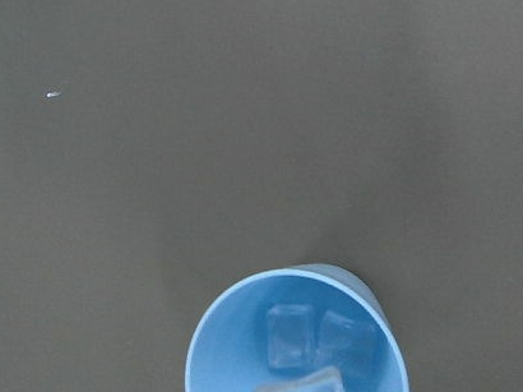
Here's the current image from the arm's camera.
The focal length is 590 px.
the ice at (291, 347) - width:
2.1 centimetres
